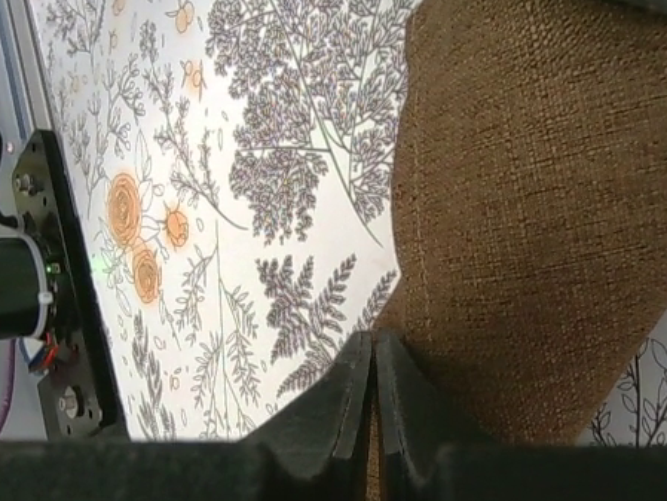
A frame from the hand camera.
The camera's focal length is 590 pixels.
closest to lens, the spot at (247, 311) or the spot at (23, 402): spot at (247, 311)
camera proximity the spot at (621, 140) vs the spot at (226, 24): spot at (621, 140)
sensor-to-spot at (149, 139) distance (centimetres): 29
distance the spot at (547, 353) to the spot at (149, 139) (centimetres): 24
